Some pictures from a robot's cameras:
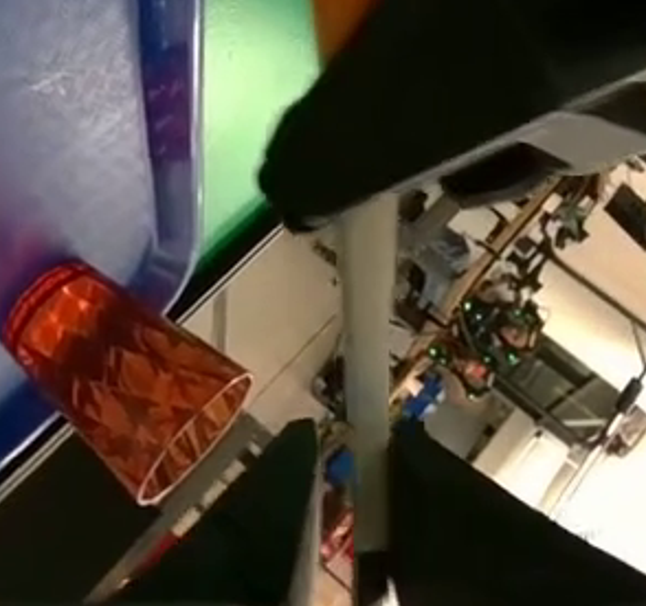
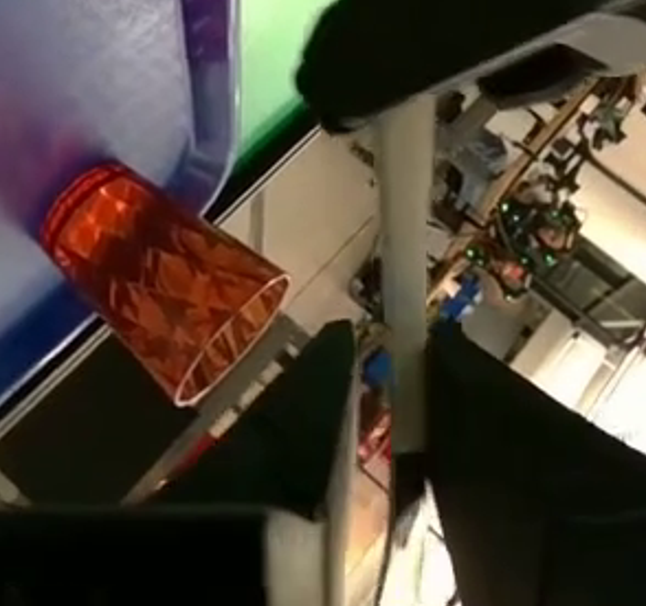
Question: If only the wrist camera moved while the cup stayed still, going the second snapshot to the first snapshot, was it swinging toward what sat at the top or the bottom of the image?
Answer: the top

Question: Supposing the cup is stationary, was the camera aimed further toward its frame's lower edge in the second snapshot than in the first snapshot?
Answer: yes

